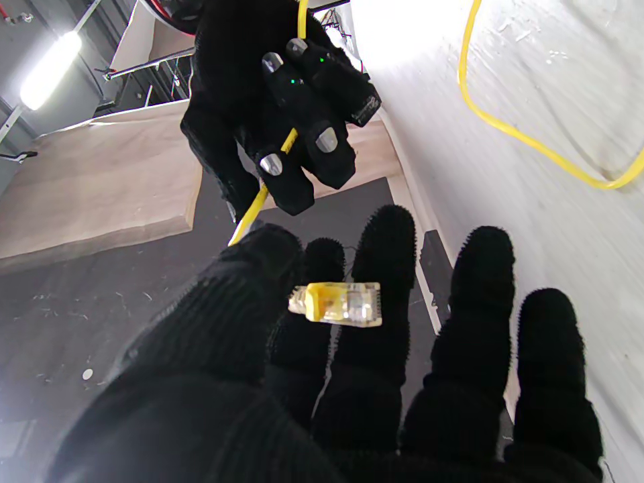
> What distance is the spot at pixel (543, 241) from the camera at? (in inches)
11.1 inches
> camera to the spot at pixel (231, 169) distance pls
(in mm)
210 millimetres
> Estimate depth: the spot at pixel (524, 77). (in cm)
25.2 centimetres
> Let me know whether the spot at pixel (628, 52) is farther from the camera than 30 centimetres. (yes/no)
No
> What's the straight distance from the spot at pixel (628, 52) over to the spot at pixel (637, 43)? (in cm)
0.7 centimetres
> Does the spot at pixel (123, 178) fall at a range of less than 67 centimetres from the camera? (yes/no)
No
